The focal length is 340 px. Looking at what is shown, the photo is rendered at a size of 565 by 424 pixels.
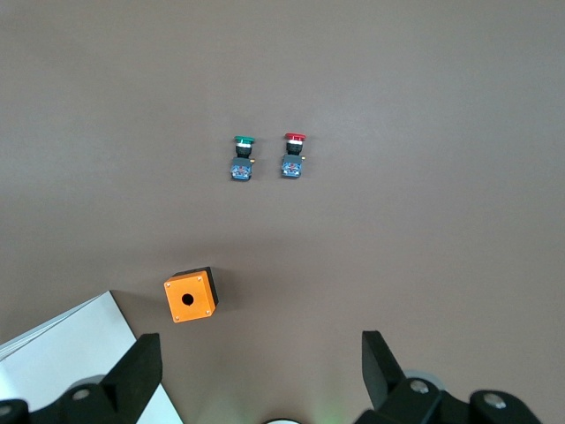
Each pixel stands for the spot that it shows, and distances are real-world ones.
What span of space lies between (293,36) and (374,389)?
2.045 feet

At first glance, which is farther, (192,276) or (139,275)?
(139,275)

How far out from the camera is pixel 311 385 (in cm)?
70.0

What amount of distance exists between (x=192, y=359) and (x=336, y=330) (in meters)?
0.302

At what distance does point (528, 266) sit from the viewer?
0.657m

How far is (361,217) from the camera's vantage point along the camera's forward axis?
65.4 cm

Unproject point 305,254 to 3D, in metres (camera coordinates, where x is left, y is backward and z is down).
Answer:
(-0.040, -0.666, 0.080)

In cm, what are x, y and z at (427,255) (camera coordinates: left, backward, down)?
(-27.7, -66.0, 8.2)

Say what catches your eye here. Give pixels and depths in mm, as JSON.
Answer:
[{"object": "cabinet", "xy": [63, 354], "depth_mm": 502}]

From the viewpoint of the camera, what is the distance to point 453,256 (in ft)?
2.161

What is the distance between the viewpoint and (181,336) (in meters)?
0.693

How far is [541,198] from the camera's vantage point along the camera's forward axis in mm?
640

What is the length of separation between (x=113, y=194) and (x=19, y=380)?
0.340 metres

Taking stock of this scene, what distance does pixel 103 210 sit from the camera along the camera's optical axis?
66.5 centimetres

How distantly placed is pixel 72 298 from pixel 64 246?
0.106m

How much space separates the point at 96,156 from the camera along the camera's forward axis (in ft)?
2.142

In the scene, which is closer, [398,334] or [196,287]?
[196,287]
